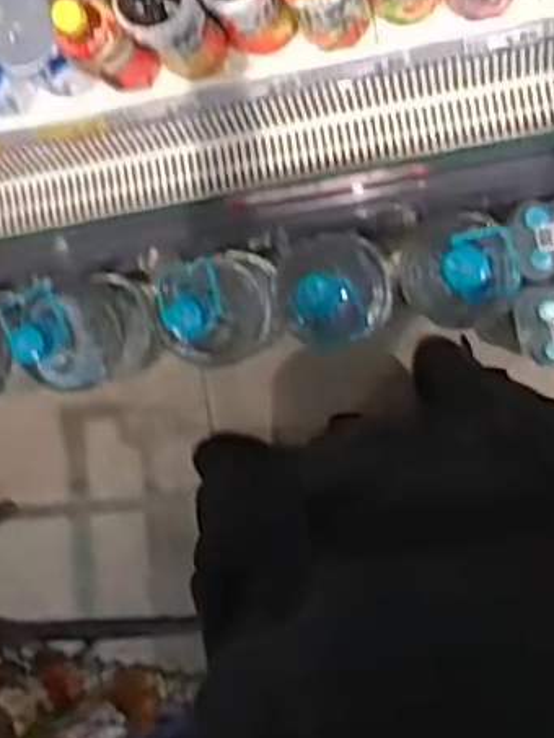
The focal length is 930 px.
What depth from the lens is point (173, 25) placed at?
0.95 meters

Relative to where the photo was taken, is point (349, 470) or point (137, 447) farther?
point (137, 447)

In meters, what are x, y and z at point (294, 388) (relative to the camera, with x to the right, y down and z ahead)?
(0.029, 0.031, 1.554)

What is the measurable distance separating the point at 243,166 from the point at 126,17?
1.038 feet

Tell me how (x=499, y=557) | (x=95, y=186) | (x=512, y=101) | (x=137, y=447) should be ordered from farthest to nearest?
1. (x=137, y=447)
2. (x=95, y=186)
3. (x=512, y=101)
4. (x=499, y=557)

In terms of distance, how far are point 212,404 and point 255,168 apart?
1.689ft

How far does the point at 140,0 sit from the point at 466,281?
53.4 cm

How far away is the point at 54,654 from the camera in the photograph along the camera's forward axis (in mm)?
1179

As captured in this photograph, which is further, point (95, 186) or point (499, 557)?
point (95, 186)

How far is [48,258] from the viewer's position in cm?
154.6

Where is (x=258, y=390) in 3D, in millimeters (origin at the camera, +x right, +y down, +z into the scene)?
(-30, 34, 1559)

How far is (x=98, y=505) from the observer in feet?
5.41

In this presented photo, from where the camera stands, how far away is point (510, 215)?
1.31 m

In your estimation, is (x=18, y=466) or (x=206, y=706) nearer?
(x=206, y=706)

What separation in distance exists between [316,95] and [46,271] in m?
0.63

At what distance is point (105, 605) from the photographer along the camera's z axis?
5.377ft

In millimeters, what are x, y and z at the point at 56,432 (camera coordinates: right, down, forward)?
(-390, 110, 1687)

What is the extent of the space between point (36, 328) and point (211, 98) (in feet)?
1.35

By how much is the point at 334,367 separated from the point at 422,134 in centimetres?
47.5

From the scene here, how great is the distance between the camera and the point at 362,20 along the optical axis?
1046mm

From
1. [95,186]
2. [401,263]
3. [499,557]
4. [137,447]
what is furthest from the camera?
[137,447]

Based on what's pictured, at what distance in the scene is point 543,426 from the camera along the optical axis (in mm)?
608

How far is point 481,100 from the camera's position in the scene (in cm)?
113.0
